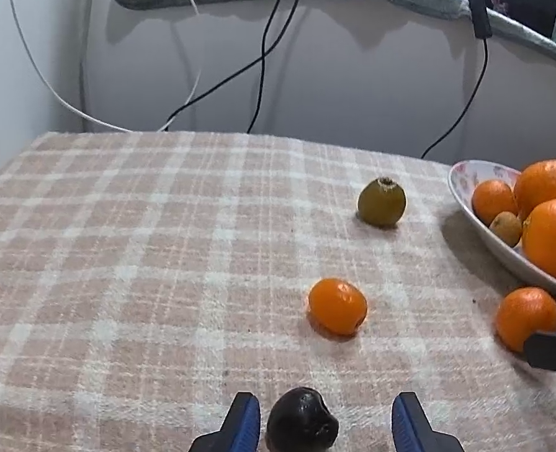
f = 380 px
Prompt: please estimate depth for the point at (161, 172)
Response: 27.8 centimeters

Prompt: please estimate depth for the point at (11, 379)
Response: 12.6 centimeters

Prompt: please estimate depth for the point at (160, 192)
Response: 25.5 centimeters

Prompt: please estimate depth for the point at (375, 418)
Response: 13.5 centimeters

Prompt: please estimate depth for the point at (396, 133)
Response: 51.3 centimeters

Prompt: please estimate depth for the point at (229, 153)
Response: 31.3 centimeters

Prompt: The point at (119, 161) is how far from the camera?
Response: 28.9 centimeters

